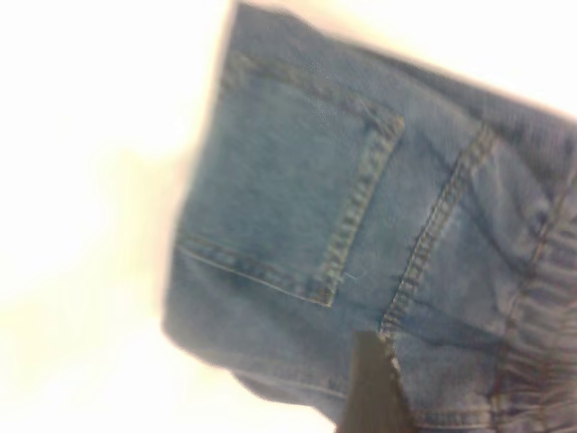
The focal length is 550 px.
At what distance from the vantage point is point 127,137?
0.372 m

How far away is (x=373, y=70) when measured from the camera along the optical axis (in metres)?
0.345

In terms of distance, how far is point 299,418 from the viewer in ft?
1.174

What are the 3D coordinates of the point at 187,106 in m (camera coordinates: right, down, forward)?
(-0.063, -0.076, 0.363)

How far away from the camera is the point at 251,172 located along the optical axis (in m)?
0.360

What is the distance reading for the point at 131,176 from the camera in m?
0.371

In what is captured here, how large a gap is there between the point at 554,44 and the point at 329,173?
0.151 meters

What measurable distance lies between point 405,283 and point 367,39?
156 millimetres

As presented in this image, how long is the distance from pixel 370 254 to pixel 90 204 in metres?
0.193

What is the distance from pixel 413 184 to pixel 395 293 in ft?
0.234

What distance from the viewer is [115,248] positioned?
37.6cm

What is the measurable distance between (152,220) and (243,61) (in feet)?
0.398

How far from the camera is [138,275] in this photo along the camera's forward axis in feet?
1.227

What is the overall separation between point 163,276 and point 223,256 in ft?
0.144

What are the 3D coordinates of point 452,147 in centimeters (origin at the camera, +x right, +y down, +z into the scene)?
(10.5, -4.6, 34.3)

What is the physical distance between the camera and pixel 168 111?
36.6cm

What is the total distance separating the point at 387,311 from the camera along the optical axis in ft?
1.168

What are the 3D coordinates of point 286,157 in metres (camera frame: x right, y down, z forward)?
(0.002, -0.042, 0.358)
